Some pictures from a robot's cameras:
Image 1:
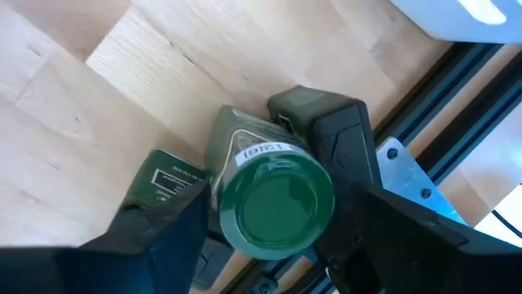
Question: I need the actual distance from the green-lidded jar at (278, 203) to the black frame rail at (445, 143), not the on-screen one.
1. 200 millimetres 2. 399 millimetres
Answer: 1

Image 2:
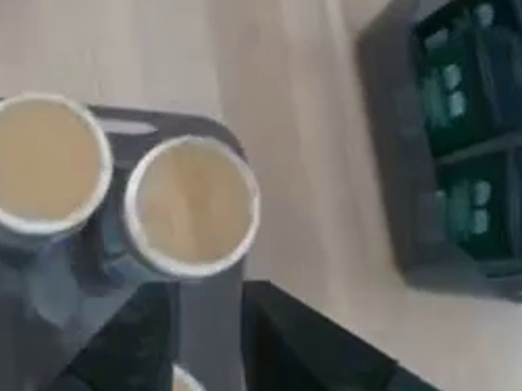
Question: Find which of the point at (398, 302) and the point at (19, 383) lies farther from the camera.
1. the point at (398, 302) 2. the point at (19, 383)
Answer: 1

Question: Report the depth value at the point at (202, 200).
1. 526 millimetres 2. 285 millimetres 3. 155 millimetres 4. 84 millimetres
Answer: 2

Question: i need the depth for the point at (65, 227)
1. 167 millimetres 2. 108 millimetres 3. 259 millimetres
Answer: 3

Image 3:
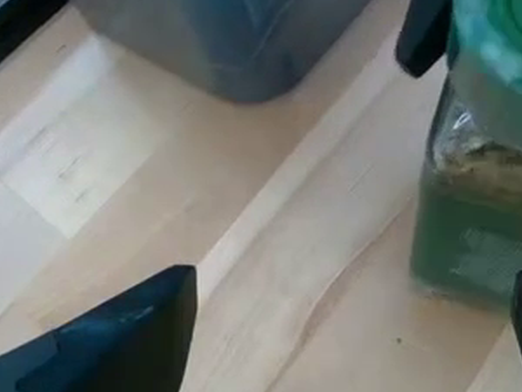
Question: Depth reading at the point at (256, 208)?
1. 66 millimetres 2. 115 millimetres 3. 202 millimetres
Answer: 3

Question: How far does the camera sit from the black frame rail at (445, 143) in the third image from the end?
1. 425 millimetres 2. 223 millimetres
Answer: 2

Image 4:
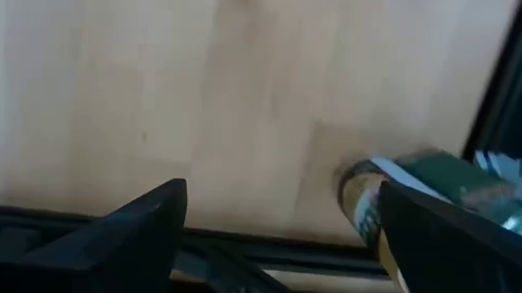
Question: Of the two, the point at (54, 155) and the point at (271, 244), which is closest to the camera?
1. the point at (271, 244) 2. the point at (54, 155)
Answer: 2

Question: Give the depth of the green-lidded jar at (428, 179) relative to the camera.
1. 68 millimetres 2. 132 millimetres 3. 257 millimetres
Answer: 3

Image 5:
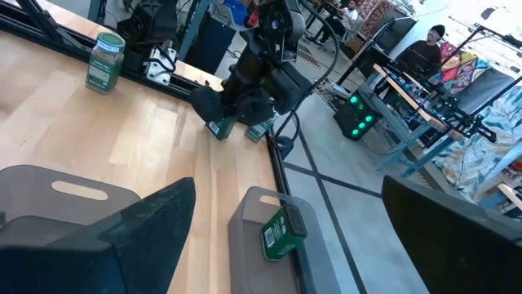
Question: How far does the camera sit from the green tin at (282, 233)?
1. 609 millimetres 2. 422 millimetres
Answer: 2

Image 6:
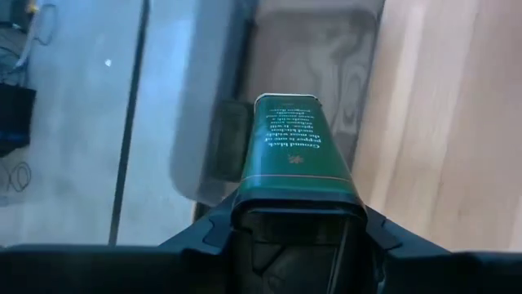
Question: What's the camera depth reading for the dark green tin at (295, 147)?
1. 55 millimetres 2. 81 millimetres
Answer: 2

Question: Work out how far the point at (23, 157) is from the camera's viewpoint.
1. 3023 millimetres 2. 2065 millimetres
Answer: 2

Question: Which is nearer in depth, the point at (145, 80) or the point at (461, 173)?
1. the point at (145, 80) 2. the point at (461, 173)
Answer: 2

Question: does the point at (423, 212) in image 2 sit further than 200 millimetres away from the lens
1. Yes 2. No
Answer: 1

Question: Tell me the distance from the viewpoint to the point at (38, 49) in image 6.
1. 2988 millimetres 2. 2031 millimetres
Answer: 2

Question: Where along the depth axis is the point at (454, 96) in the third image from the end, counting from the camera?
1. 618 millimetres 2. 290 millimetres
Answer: 2

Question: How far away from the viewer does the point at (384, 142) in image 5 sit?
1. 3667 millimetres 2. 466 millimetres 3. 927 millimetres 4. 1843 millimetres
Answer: 1

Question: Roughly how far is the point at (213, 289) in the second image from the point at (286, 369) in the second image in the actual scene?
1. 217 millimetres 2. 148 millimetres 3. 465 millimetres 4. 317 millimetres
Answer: 4

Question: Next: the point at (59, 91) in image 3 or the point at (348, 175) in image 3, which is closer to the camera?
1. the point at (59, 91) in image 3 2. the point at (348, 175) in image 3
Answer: 2

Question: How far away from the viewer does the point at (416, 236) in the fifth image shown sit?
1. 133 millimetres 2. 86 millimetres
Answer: 2

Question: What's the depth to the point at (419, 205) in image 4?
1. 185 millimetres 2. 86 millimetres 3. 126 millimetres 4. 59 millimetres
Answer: 2

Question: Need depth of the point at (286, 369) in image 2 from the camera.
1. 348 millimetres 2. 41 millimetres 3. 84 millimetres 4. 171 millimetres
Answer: 3

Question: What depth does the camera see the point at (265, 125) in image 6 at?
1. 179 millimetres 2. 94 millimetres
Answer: 2

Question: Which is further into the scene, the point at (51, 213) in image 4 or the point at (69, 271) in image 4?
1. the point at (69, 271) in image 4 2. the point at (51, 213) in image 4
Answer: 2

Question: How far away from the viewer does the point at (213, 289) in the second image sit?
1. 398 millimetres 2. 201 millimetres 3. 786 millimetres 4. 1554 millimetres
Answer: 1

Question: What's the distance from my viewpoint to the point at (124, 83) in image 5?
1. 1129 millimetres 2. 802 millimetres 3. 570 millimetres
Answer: 3

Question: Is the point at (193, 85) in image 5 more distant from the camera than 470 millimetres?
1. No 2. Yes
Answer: 2

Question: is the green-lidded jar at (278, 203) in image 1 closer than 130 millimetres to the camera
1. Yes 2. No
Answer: 1

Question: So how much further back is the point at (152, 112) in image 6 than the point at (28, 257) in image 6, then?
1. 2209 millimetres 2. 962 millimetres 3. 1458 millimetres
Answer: 3

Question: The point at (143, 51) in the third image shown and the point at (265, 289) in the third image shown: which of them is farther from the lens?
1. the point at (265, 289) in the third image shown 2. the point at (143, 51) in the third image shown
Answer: 2

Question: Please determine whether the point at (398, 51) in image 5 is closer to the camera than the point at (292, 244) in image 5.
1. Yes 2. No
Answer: 2

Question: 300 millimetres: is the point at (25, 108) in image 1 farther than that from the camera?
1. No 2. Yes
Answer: 1

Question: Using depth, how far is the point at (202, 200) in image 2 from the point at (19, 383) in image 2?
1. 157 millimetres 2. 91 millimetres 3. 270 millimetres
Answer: 1

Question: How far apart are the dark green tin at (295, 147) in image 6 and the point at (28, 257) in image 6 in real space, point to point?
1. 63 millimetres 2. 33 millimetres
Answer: 1

